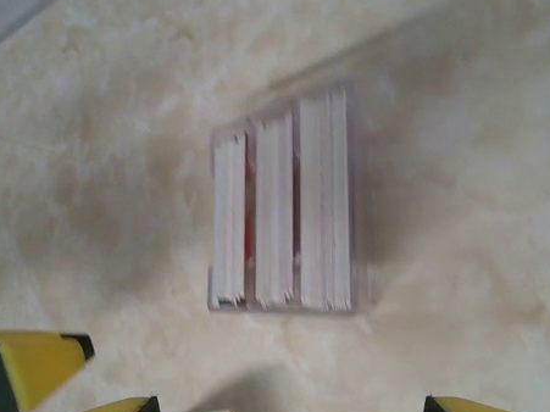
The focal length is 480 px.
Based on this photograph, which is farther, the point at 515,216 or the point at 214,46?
the point at 214,46

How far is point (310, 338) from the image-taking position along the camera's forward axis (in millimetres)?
274

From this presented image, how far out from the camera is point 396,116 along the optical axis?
10.38 inches

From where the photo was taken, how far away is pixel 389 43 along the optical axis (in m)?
0.273

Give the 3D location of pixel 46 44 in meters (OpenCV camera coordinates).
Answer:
(-0.231, -0.163, 0.501)

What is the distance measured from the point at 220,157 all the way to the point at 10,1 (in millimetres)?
438

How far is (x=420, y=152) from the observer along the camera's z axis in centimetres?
25.3

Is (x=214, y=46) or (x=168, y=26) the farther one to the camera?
(x=168, y=26)

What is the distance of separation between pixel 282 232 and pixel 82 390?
0.909 feet

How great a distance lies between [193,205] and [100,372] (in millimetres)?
160

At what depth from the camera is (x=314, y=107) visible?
209 mm

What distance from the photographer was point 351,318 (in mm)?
260

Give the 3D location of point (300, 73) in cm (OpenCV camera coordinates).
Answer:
(1.6, -8.2, 30.6)

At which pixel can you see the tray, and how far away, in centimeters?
(287, 216), 21.5 centimeters

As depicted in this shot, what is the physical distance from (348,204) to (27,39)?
0.478m

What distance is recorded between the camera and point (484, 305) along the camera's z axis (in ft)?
0.726

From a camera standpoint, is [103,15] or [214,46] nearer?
[214,46]

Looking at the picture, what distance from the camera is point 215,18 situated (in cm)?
36.0
